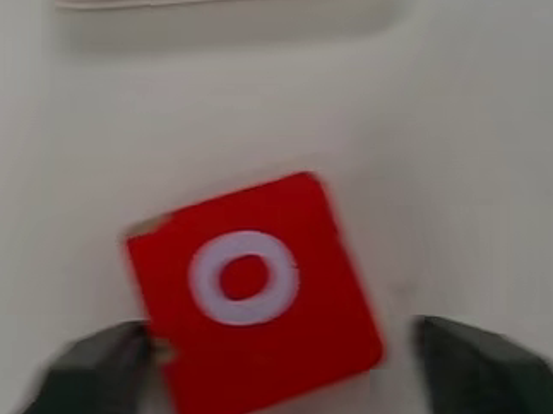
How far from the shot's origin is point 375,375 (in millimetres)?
112

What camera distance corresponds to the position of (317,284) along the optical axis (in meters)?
0.10

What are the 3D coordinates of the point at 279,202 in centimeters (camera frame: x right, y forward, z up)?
(0.0, 10.3, 0.0)

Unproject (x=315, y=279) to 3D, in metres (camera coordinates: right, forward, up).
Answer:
(0.006, 0.101, -0.011)

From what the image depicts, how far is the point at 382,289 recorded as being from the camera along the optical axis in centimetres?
11.7

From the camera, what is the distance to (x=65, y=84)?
0.12 metres

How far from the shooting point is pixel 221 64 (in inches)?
5.00

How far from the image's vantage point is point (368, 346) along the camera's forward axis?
0.10m

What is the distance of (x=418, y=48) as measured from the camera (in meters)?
0.13

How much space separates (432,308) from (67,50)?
0.262 feet

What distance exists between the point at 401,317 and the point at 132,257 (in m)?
0.05

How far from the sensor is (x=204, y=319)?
0.10 metres

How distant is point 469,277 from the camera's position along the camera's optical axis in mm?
118

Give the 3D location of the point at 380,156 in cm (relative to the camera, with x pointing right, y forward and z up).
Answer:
(1.9, 12.5, 0.9)
